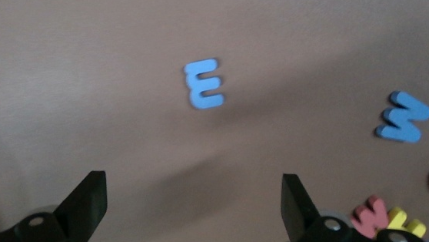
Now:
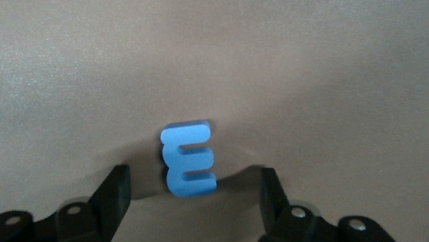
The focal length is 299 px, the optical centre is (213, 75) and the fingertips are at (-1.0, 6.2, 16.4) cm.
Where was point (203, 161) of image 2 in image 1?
[213, 83]
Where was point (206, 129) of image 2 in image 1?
[214, 62]
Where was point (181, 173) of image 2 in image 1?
[198, 92]
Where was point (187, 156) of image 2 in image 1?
[202, 80]
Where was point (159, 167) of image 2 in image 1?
[184, 91]
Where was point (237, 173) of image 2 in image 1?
[237, 92]
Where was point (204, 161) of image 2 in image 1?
[213, 83]
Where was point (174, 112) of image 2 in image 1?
[193, 54]
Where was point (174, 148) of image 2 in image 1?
[194, 76]
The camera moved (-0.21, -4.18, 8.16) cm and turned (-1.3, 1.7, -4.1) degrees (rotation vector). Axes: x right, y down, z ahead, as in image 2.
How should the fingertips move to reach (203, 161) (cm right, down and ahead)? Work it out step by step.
In image 1: (213, 83)
Lens distortion: small
Without the rotation = (213, 83) rotated by (1.3, -1.7, 4.1) degrees = (204, 76)
Parallax in y = 76 - 161 = -85 px
Pixels from centre = 76 - 75 = 1 px
Depth = (focal length * move down - pixels from centre * move ahead) / parallax = (299 * (-4.18) - 1 * 8.16) / (-85) = (-1249.82 - 8.16) / (-85) = -1257.98 / (-85) = 14.8 cm
Right of the camera = (x - centre x) * depth / focal length = (203 - 213) * 14.8 / 299 = -0.5 cm
Down from the camera = (y - centre y) * depth / focal length = (161 - 75) * 14.8 / 299 = 4.3 cm
Offset = (right, down, depth) - fingertips = (-0.5, 4.3, 14.8) - (-1.0, 6.2, 16.4) = (0.5, -1.9, -1.6) cm
Between the fingers? no
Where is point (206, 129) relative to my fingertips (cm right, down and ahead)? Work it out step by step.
In image 1: (214, 62)
Lens distortion: small
Without the rotation = (214, 62) rotated by (1.3, -1.7, 4.1) degrees = (206, 55)
Parallax in y = 55 - 129 = -74 px
Pixels from centre = 55 - 75 = -20 px
Depth = (focal length * move down - pixels from centre * move ahead) / parallax = (299 * (-4.18) - (-20) * 8.16) / (-74) = (-1249.82 - (-163.2)) / (-74) = -1086.62 / (-74) = 14.7 cm
Right of the camera = (x - centre x) * depth / focal length = (206 - 213) * 14.7 / 299 = -0.3 cm
Down from the camera = (y - centre y) * depth / focal length = (129 - 75) * 14.7 / 299 = 2.7 cm
Offset = (right, down, depth) - fingertips = (-0.3, 2.7, 14.7) - (-1.0, 6.2, 16.4) = (0.7, -3.5, -1.7) cm
Between the fingers? no
